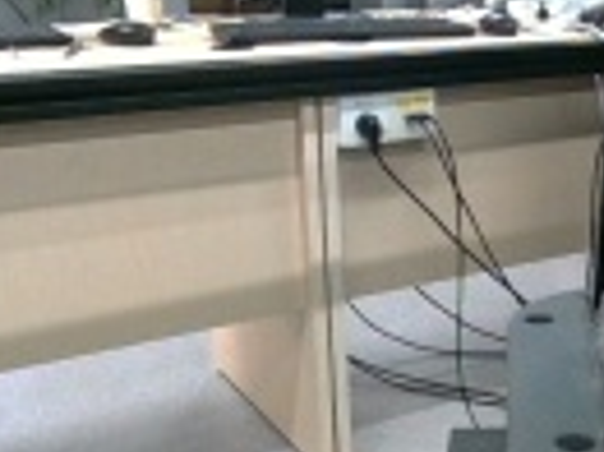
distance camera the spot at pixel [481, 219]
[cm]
170.6 cm

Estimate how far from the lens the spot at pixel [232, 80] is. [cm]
101.4 cm

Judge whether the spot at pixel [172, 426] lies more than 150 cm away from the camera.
yes

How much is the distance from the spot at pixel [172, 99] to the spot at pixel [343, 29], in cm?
63.1 cm

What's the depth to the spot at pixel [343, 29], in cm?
156.9 cm

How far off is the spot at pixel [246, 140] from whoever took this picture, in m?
1.537 m

